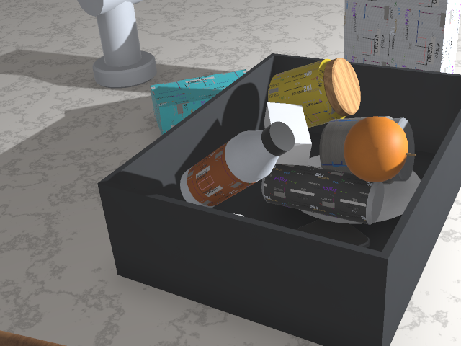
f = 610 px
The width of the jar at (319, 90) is 4 inches.
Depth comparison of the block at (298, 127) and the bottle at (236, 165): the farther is the block.
